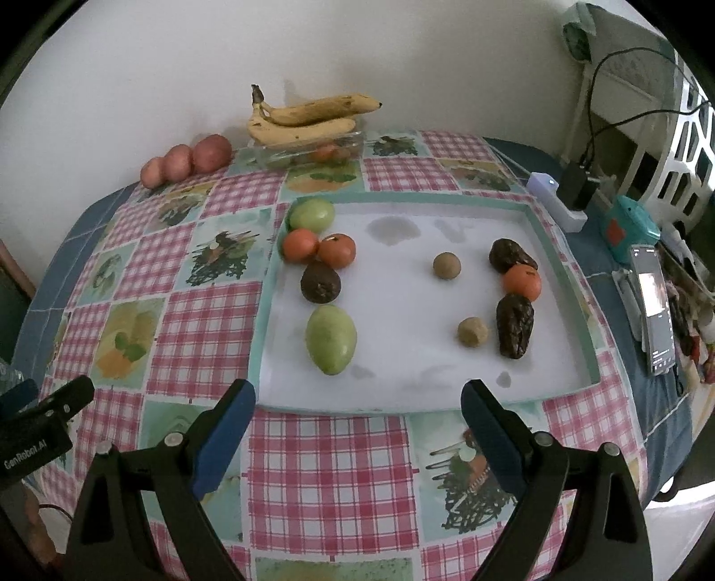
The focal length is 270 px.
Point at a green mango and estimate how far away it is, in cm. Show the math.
Location: (331, 334)
Edge pixels: (322, 371), (338, 307)
Span in the image = sqrt((338 - 322)^2 + (371 - 307)^2) = 66 px
Actual span ≈ 4.9 cm
Distance from the camera = focal length * actual span / span in the image = 270 * 4.9 / 66 = 20.0 cm
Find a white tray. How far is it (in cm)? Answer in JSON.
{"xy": [408, 364], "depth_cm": 21.6}
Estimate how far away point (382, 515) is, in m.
0.15
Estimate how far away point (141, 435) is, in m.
0.18
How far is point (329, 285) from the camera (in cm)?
23.1
